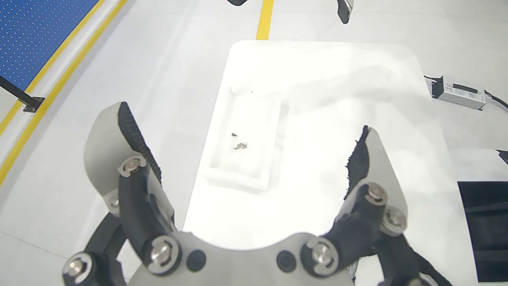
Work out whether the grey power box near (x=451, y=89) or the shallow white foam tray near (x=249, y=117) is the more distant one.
The grey power box is farther.
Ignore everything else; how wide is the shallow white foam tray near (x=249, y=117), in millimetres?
Maybe 166 mm.
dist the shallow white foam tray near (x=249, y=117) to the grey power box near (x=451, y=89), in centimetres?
Looks like 137.6 cm.
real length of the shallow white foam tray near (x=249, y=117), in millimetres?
It's 261 mm long.
